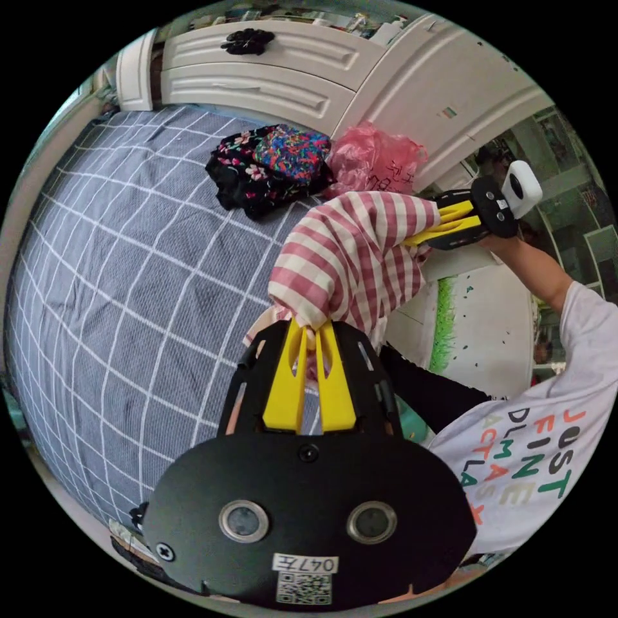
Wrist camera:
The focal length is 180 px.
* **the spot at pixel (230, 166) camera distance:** 406mm.
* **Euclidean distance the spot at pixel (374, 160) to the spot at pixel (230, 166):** 455mm.
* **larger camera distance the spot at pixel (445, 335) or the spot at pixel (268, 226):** The spot at pixel (445, 335).
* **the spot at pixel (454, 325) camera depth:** 1040mm.
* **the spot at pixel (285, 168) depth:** 428mm.
